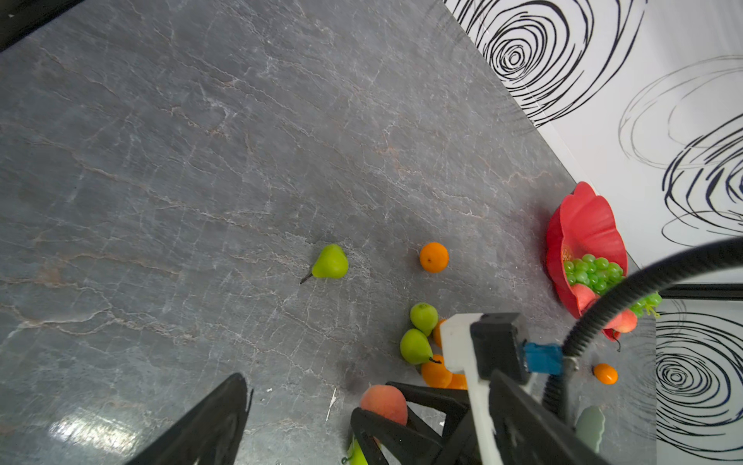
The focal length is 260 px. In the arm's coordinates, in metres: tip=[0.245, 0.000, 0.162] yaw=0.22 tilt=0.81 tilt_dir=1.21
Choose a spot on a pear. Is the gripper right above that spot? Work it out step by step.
Pear: at (416, 351)
Going straight down, the gripper lands at: (277, 328)
Error right in the image ≈ 0.132 m
Error up in the image ≈ -0.027 m
Image right, in the arm's axes = (cos(yaw), sin(yaw)) = (cos(0.22), sin(0.22)) = (0.976, 0.218)
Image up, in the arm's axes = (-sin(yaw), cos(yaw)) = (-0.218, 0.976)
Move = error right × image right + error up × image up = 0.132 × (0.976, 0.218) + (-0.027) × (-0.218, 0.976) = (0.135, 0.002) m
New position = tip + move = (0.245, 0.000) + (0.135, 0.002) = (0.380, 0.002) m
Distance to move = √(0.135² + 0.002²) = 0.135 m
Lined up (within 0.02 m)? 0.135 ≥ 0.02, so no
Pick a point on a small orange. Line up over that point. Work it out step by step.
Small orange: at (434, 254)
Going straight down, the gripper lands at: (277, 328)
Error right in the image ≈ 0.164 m
Error up in the image ≈ 0.068 m
Image right, in the arm's axes = (cos(yaw), sin(yaw)) = (cos(0.22), sin(0.22)) = (0.976, 0.218)
Image up, in the arm's axes = (-sin(yaw), cos(yaw)) = (-0.218, 0.976)
Move = error right × image right + error up × image up = 0.164 × (0.976, 0.218) + 0.068 × (-0.218, 0.976) = (0.145, 0.102) m
New position = tip + move = (0.245, 0.000) + (0.145, 0.102) = (0.390, 0.102) m
Distance to move = √(0.145² + 0.102²) = 0.177 m
Already lined up (within 0.02 m)? 0.177 ≥ 0.02, so no
